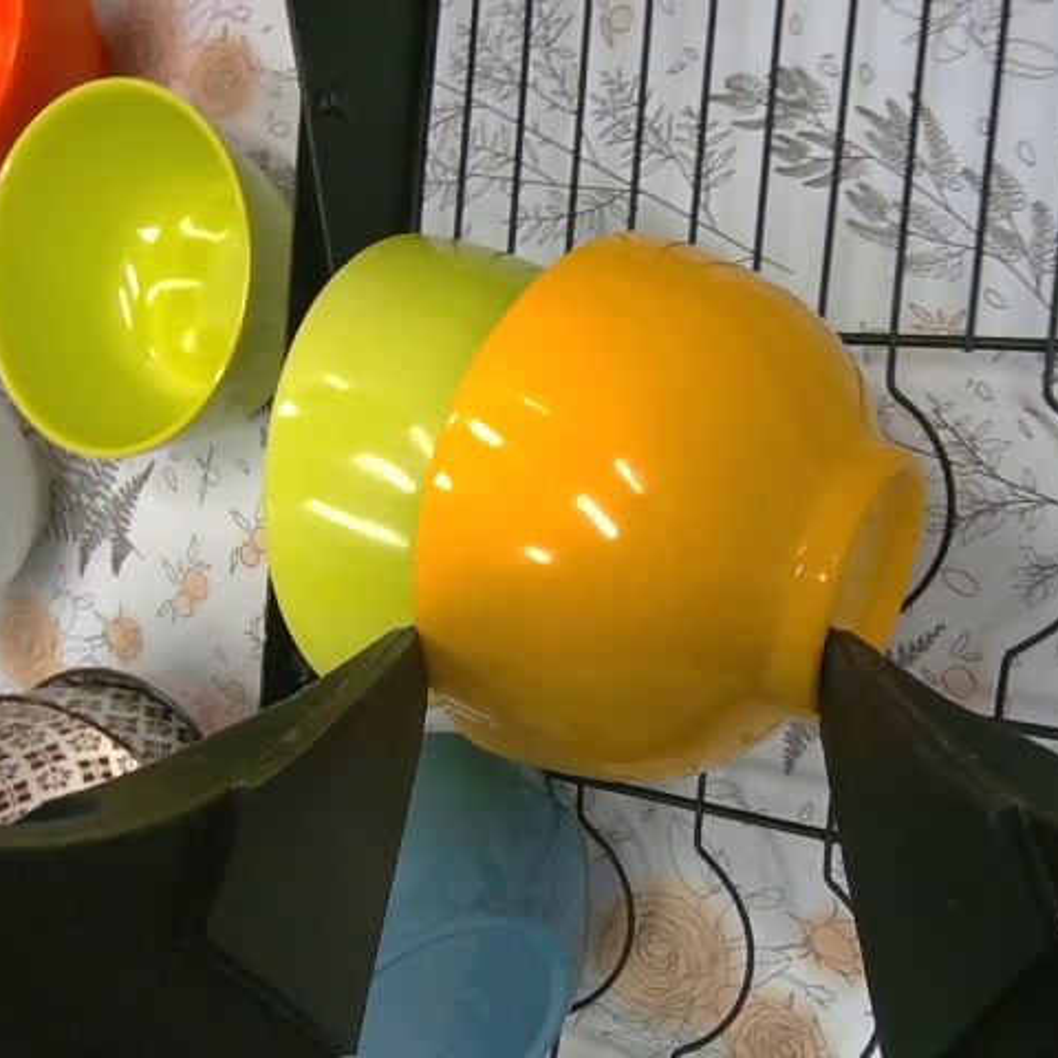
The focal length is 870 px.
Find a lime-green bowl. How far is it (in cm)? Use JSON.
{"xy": [344, 474], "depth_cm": 15.2}
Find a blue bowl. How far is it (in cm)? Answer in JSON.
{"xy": [477, 904], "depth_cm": 19.4}
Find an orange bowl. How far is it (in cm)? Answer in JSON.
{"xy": [653, 486], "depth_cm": 12.5}
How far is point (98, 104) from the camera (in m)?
0.261
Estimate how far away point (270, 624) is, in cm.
30.2
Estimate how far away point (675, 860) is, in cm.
26.1
